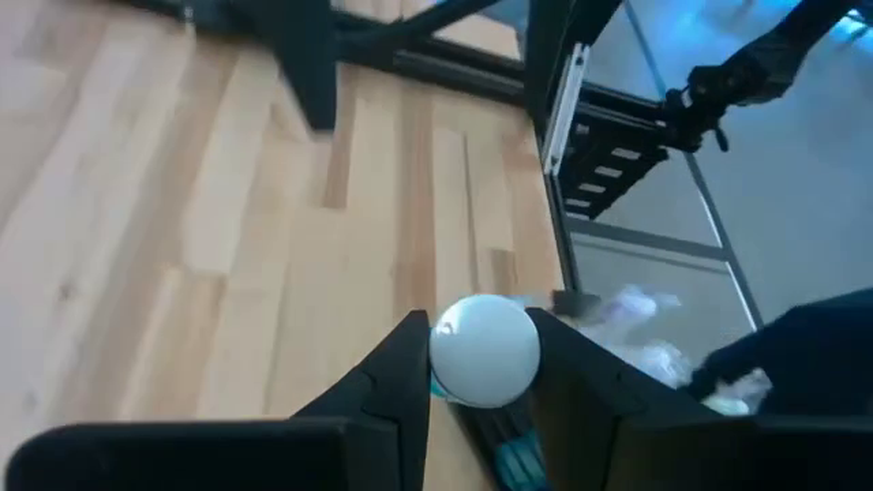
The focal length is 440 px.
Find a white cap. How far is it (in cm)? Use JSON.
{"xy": [483, 333], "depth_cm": 9.0}
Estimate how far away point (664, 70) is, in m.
2.677
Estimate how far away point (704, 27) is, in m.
3.240
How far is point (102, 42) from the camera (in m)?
0.431
